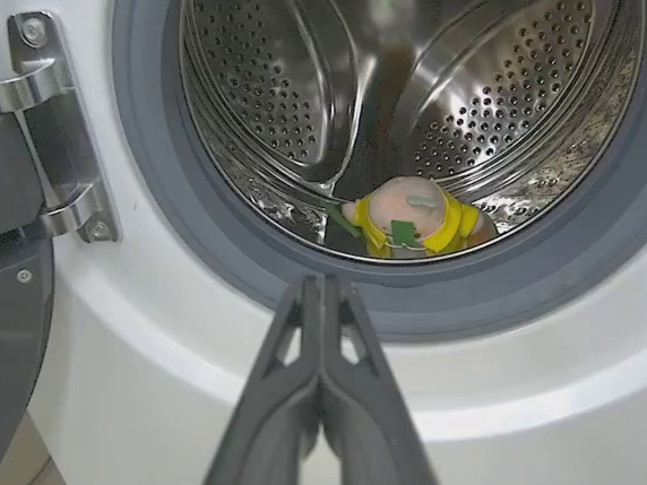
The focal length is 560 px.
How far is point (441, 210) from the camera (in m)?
0.520
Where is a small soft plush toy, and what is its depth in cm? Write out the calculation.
Location: (410, 218)
Edge pixels: (345, 217), (488, 217)
Apparent size = 488 - 345 = 143 px
True size ≈ 14.0 cm
Distance = focal length × true size / apparent size = 560 × 14.0 / 143 = 54.8 cm
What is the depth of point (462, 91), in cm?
64.3
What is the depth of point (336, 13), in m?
0.608
